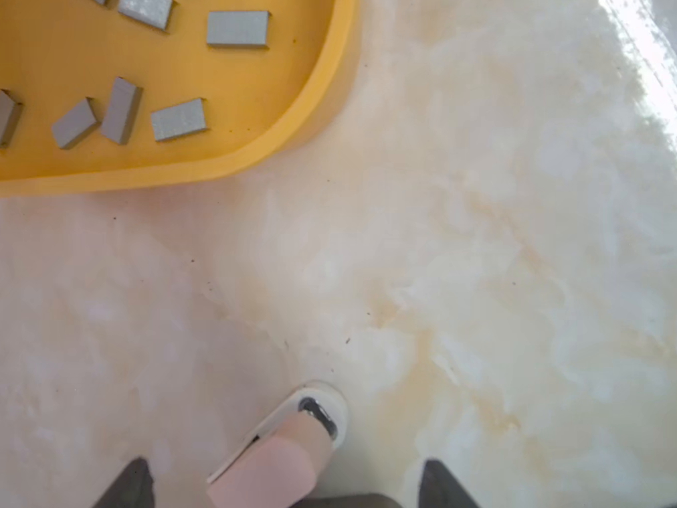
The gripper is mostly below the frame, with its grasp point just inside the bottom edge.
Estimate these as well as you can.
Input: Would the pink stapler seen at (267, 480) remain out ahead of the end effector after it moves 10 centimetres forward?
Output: no
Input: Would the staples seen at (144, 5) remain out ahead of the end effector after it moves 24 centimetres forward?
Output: no
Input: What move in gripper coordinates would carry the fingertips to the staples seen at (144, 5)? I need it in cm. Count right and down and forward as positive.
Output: [-5.9, -8.1, 16.1]
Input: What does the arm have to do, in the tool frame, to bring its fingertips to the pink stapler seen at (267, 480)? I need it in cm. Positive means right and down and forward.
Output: [-0.4, 6.3, 4.7]
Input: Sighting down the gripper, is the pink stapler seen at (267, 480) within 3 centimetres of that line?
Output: no
